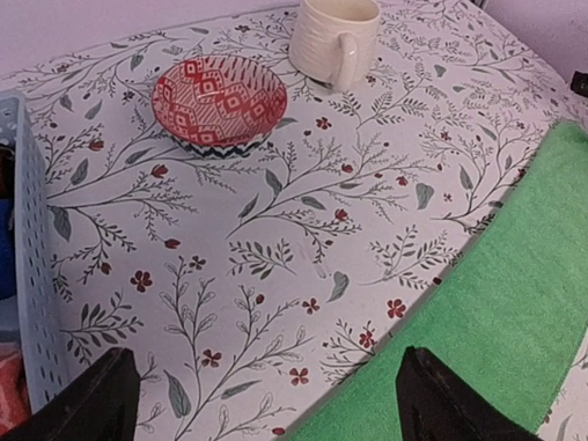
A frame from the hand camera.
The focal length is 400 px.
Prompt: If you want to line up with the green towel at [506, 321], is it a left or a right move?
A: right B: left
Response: A

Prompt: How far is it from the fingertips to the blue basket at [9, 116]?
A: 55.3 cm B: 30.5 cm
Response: B

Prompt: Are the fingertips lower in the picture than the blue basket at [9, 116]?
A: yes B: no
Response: A

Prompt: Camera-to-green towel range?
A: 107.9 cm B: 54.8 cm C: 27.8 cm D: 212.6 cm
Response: C

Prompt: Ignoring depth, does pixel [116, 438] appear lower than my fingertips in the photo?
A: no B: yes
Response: B

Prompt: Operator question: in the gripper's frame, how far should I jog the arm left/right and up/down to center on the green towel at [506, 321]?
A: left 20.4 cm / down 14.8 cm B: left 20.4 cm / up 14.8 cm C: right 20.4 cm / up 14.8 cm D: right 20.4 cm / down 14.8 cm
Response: D

